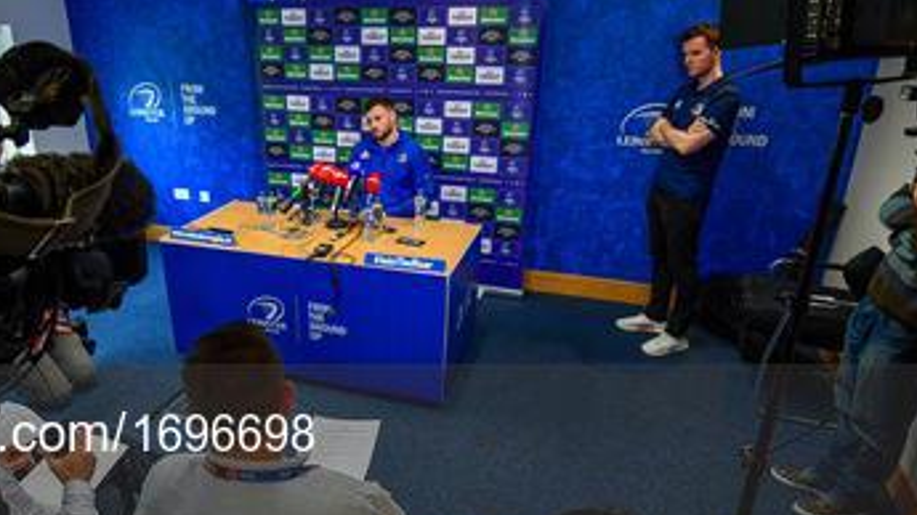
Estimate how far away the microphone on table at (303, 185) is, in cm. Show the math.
Endpoints: (310, 164), (310, 213)
Physical size: about 28.6 cm
Apparent size = 213 - 164 = 49 px
Focal length: about 670 px
Distance = focal length * physical size / apparent size = 670 * 28.6 / 49 = 391.1 cm
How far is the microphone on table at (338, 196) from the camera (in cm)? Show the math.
Endpoints: (338, 166), (336, 228)
Physical size: about 34.8 cm
Apparent size = sqrt((338 - 336)^2 + (228 - 166)^2) = 62 px
Distance = focal length * physical size / apparent size = 670 * 34.8 / 62 = 376.1 cm
